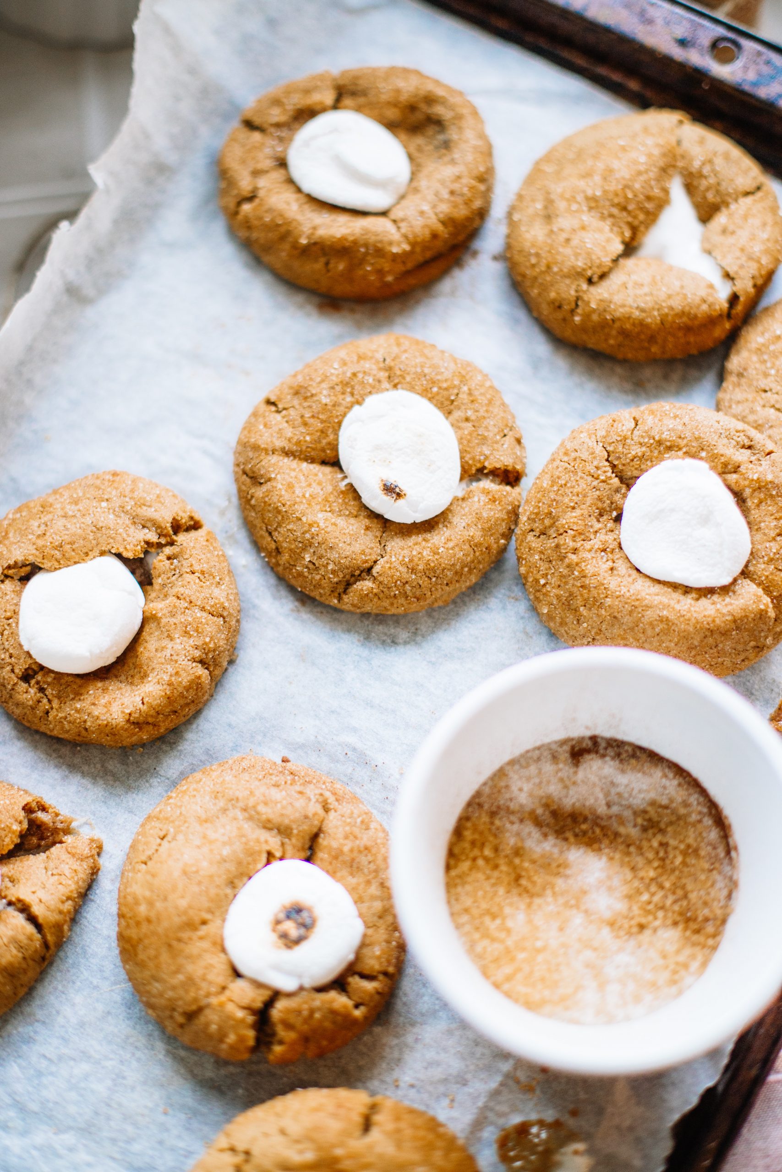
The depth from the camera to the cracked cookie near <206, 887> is 288 millimetres.
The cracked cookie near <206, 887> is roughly 68 millimetres across.
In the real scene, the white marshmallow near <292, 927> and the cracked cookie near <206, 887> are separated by 21 millimetres, point to point.
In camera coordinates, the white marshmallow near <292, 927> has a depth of 282 millimetres.
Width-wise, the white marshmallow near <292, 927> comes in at 30 millimetres.
